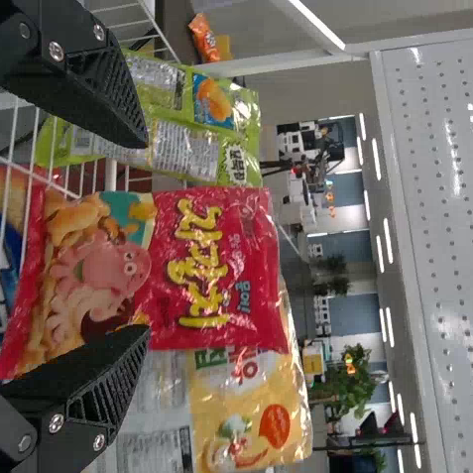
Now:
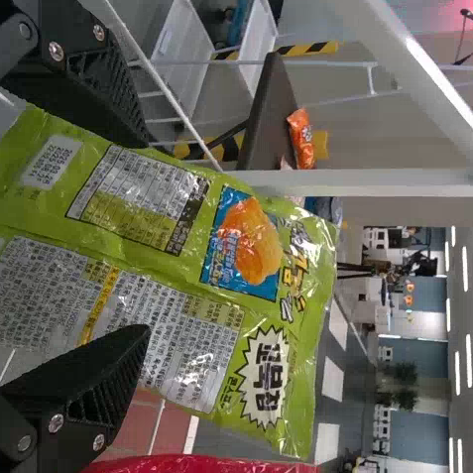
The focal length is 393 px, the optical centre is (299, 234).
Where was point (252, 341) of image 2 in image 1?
[226, 148]
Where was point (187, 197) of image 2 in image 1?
[176, 80]
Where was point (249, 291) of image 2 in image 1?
[219, 124]
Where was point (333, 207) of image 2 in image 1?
hidden
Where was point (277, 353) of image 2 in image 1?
[239, 154]
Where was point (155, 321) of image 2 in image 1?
[178, 142]
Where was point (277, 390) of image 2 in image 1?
[242, 171]
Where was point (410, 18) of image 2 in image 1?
out of view
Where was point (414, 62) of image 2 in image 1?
out of view
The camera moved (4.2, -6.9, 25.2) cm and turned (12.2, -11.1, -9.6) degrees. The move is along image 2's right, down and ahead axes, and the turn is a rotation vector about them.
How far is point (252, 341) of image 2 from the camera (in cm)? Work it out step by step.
Match in image 1: (226, 148)
Lens distortion: small
Without the rotation = (226, 148) rotated by (-12.2, 11.1, 9.6) degrees = (312, 229)
Parallax in y = 229 − 341 = -112 px
Pixels from centre = 229 − 234 = -5 px
Depth = (focal length × move down − pixels from centre × move ahead) ÷ parallax = (393 × (-6.9) − (-5) × 25.2) ÷ (-112) = (-2711.7 − (-126)) ÷ (-112) = -2585.7 ÷ (-112) = 23.1 cm
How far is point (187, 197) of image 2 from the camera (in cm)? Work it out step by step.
Match in image 1: (176, 80)
Lens distortion: small
Without the rotation = (176, 80) rotated by (-12.2, 11.1, 9.6) degrees = (278, 163)
Parallax in x = 278 − 187 = 91 px
Pixels from centre = 278 − 299 = -21 px
Depth = (focal length × move right − pixels from centre × move ahead) ÷ parallax = (393 × 4.2 − (-21) × 25.2) ÷ 91 = (1650.6 − (-529.2)) ÷ 91 = 2179.8 ÷ 91 = 24.0 cm
